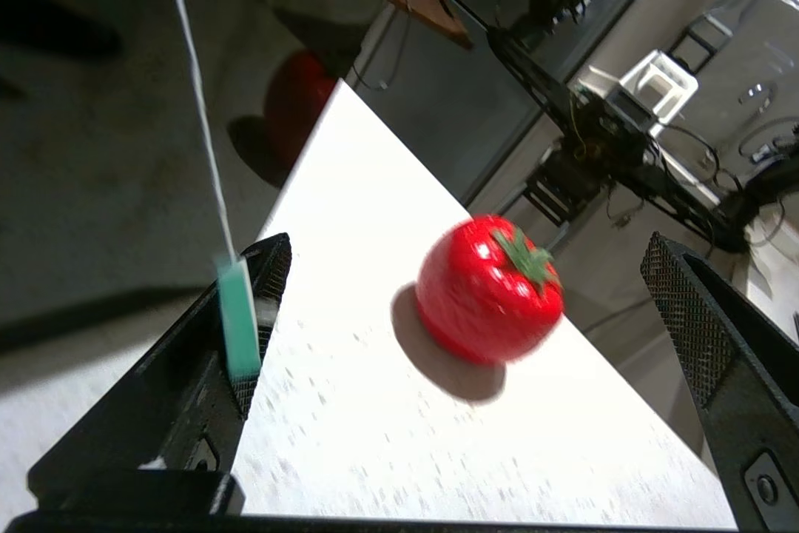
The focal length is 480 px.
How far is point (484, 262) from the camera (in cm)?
22.6
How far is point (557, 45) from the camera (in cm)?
125.9
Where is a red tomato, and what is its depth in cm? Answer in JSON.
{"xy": [490, 289], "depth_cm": 22.2}
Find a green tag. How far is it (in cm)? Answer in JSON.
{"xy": [237, 325], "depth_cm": 8.6}
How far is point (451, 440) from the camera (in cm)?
21.9
